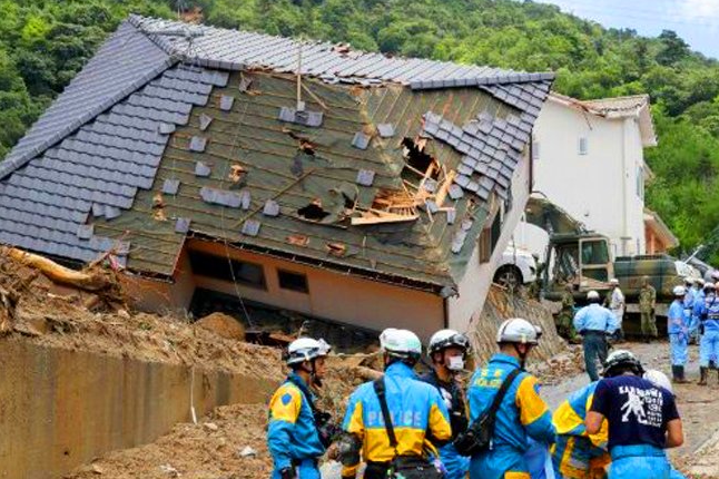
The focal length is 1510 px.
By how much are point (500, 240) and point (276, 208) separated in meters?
5.50

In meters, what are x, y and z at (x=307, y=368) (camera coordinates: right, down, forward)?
(-0.38, 0.95, 11.09)

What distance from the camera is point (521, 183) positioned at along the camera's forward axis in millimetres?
30688

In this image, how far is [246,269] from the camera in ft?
83.3

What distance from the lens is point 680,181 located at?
195 ft

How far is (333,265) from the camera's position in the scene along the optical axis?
24.5 meters

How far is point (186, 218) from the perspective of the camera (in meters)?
24.8

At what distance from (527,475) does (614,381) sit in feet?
3.54

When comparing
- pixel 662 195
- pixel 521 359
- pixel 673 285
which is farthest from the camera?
pixel 662 195

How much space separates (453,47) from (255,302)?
34.1 m

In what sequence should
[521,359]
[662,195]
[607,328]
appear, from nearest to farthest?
1. [521,359]
2. [607,328]
3. [662,195]

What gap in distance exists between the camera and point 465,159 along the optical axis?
26010 mm

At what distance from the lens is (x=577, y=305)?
33.2 m

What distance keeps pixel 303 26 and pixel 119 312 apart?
1397 inches

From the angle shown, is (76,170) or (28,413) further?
(76,170)

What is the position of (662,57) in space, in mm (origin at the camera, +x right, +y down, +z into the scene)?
(14757, -8850, 73719)

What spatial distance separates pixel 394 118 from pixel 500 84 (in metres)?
3.04

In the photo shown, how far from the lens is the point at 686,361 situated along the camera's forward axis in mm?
25308

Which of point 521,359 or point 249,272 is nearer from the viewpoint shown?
point 521,359

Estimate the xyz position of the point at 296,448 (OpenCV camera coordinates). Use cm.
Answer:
(-45, 151, 1086)

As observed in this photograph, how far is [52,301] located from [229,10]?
35.9 meters

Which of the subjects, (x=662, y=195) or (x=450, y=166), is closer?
(x=450, y=166)

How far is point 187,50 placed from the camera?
27.6 meters
